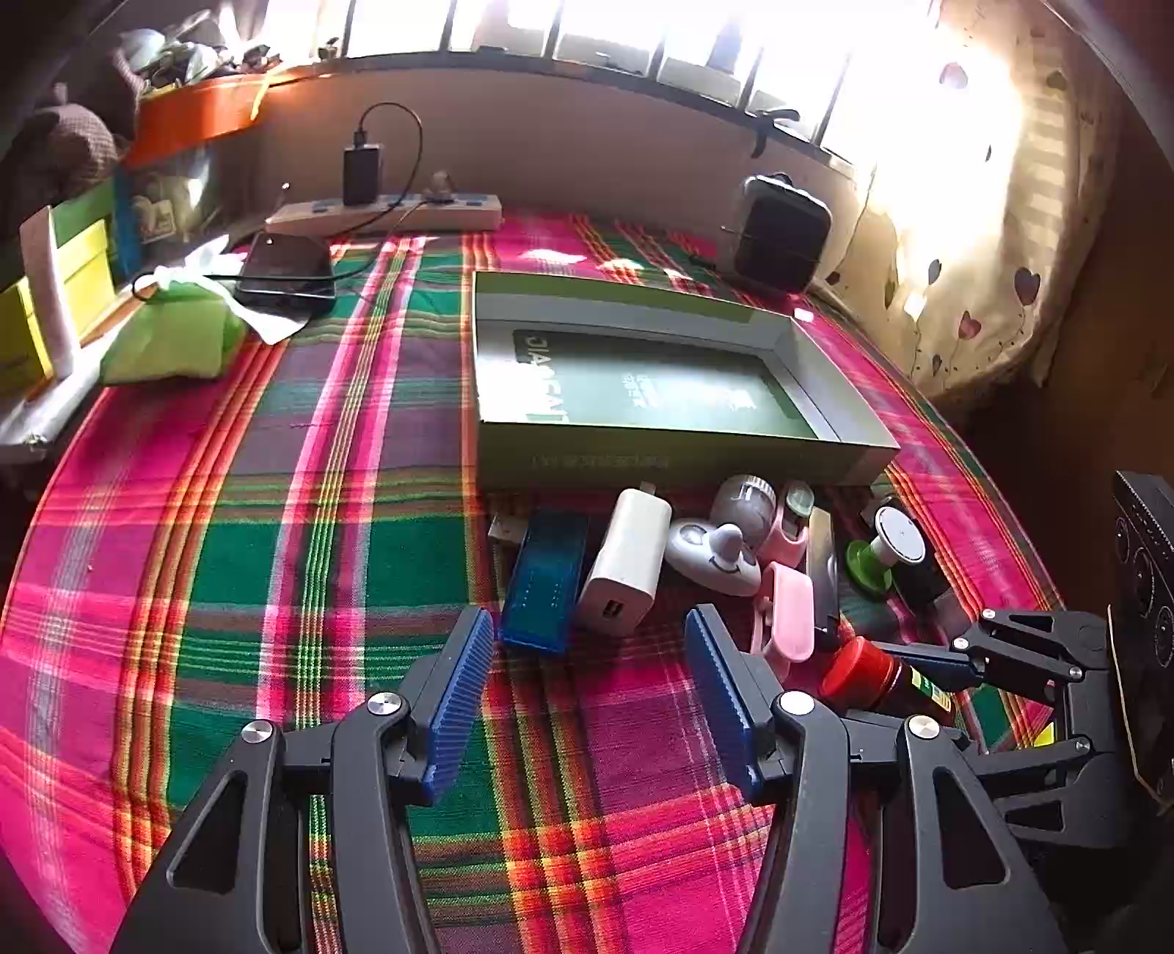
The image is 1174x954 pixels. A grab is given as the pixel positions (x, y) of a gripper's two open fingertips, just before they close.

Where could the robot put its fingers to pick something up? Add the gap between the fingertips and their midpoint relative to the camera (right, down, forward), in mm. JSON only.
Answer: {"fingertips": [[452, 538], [668, 619]], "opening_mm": 82, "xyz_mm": [-9, 28, 155]}

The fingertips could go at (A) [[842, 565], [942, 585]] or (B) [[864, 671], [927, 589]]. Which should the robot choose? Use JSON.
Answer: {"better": "A", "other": "finger_hits_object"}

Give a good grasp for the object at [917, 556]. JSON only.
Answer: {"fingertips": [[842, 532], [946, 605]]}

